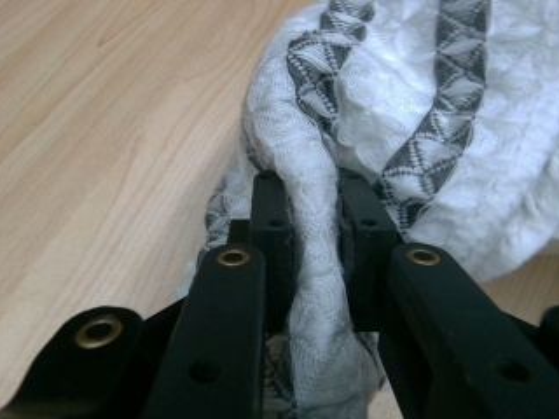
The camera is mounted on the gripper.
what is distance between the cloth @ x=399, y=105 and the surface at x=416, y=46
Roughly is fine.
They're about 30mm apart.
